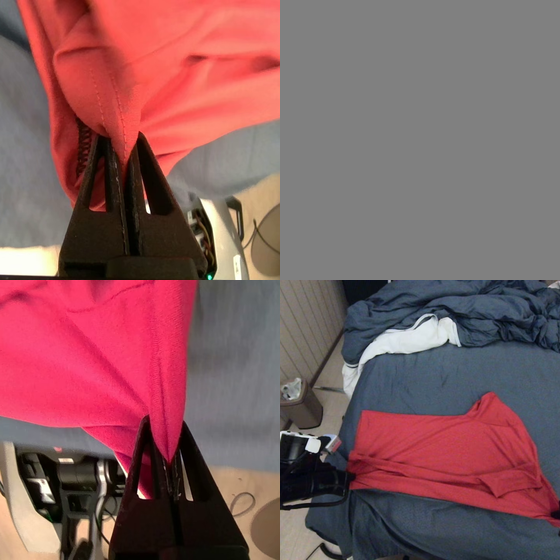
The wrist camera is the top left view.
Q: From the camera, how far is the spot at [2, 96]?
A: Depth: 0.16 m.
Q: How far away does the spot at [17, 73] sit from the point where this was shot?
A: Looks like 0.16 m.
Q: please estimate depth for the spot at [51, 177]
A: Maybe 0.18 m.
